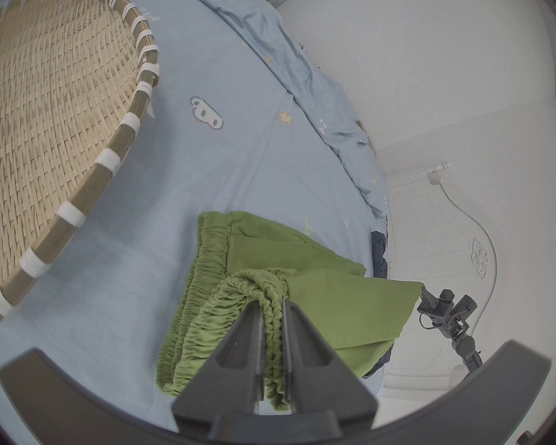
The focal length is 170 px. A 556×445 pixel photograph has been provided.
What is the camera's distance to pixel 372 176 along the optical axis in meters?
0.664

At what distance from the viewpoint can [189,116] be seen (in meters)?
0.165

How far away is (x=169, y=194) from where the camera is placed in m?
0.141

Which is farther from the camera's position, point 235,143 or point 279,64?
point 279,64

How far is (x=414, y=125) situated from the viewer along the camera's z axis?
1204 millimetres

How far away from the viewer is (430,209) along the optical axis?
91.5 centimetres

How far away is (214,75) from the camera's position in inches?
7.86

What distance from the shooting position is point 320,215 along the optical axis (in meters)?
0.357

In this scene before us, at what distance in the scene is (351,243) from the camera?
472 mm

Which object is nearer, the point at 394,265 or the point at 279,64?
the point at 279,64

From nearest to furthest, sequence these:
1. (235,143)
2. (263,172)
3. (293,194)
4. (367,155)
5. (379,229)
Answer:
(235,143) → (263,172) → (293,194) → (367,155) → (379,229)

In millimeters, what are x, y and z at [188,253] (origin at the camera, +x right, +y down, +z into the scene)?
(-82, 29, 146)

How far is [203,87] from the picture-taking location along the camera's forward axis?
0.605ft

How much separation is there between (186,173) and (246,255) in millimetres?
104

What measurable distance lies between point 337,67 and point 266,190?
142.7 cm

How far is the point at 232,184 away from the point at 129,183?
111 mm

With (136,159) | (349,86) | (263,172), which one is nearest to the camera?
(136,159)

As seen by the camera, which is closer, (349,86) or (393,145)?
(349,86)

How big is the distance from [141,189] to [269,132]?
22.3 cm

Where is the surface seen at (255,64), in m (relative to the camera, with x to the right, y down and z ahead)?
(-0.048, -0.347, 0.288)

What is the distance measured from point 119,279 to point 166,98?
0.191 metres

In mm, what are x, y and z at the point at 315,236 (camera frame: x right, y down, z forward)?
(72, 26, 326)

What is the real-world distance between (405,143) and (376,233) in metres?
1.310
